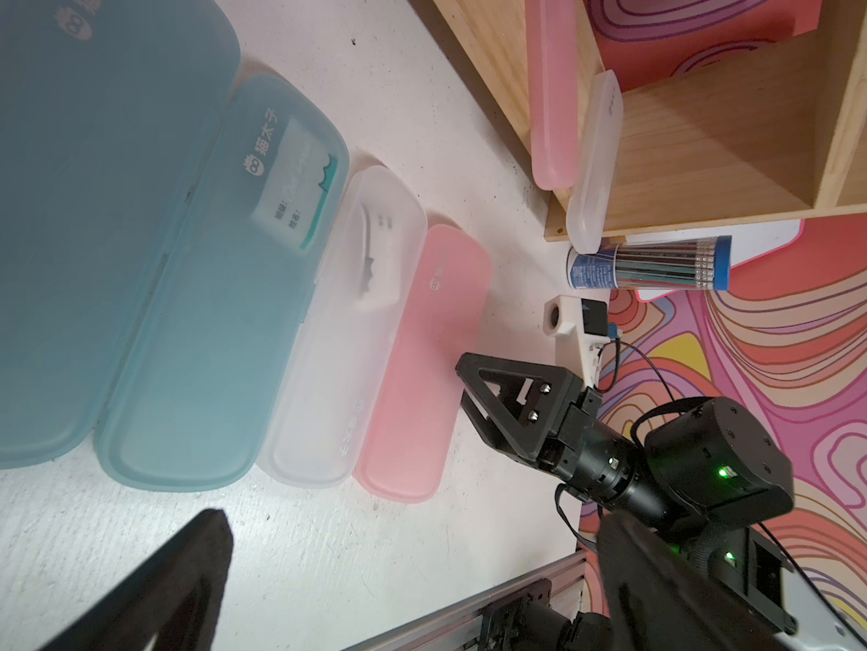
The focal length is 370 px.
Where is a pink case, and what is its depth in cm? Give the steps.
Position in the image: (416, 408)
Endpoints: (390, 499), (469, 237)
Size in the image = √((469 − 390)² + (499 − 237)²) = 274 px
Physical size ≈ 23.2 cm
Depth = focal length × physical size / size in the image = 370 × 23.2 / 274 = 31.3 cm
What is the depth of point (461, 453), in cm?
39.3
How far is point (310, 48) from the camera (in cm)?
24.1
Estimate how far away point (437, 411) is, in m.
0.336
